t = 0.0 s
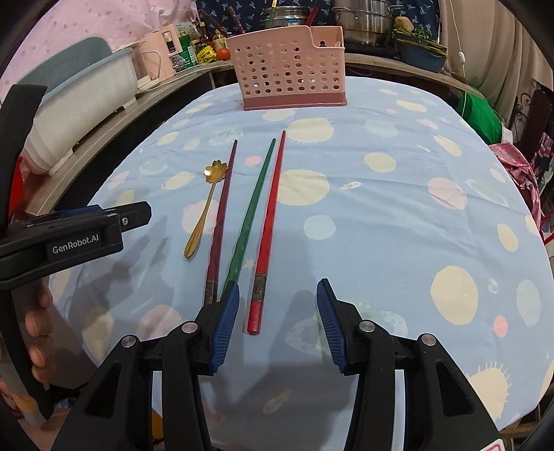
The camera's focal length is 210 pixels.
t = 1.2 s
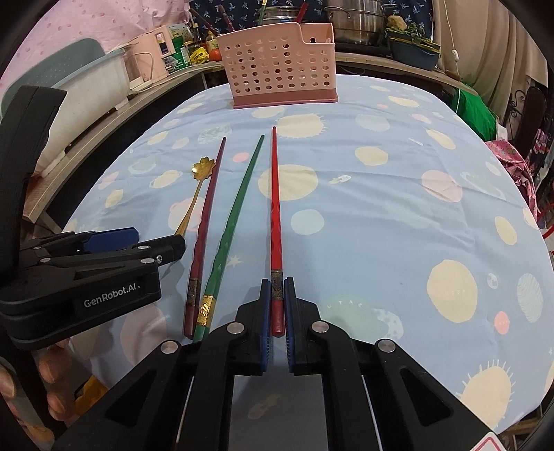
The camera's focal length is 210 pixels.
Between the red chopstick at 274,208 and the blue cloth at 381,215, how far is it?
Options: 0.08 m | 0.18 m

0.08 m

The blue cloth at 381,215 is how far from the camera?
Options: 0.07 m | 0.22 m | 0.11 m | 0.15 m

0.15 m

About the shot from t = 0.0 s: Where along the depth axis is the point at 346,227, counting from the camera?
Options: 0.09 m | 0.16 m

0.16 m

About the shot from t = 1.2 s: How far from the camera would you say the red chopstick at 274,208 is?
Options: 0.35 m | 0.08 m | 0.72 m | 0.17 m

0.17 m

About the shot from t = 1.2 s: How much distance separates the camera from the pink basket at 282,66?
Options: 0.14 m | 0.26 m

0.26 m

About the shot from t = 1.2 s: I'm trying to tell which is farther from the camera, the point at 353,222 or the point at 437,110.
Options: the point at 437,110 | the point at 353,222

the point at 437,110

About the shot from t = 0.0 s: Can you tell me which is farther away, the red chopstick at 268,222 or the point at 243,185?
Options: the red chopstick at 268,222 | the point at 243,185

the point at 243,185

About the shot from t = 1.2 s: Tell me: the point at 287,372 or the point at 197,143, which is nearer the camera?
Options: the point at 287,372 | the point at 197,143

the point at 287,372

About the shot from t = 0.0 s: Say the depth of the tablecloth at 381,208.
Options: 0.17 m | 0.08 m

0.17 m

